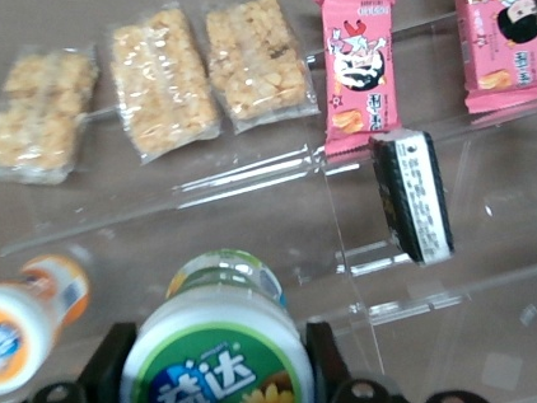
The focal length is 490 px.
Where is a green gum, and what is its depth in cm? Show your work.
Position in the image: (218, 383)
Endpoints: (125, 363), (308, 363)
Size in pixels = 308 - 125 = 183 px
True size ≈ 4.8 cm
Distance from the camera = focal length · true size / size in pixels = 490 · 4.8 / 183 = 12.9 cm
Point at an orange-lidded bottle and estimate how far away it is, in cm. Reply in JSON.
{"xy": [6, 332], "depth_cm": 25.7}
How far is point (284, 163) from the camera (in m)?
0.417
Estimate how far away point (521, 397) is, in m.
0.431
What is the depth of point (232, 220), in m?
0.422
